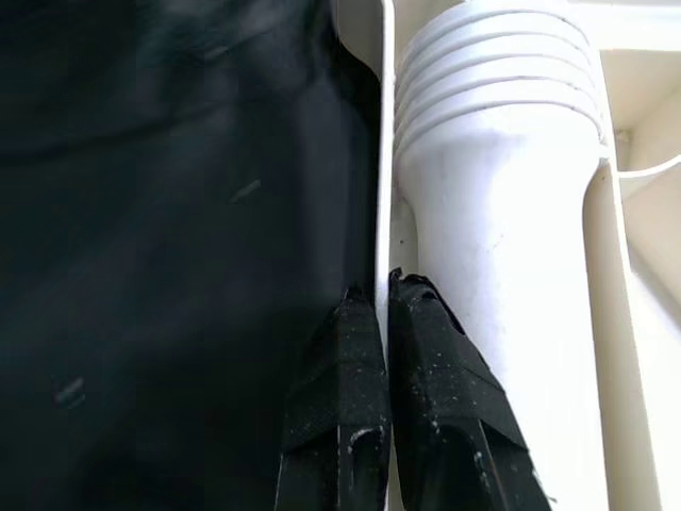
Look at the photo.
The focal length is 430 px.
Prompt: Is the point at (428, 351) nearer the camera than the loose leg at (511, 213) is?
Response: yes

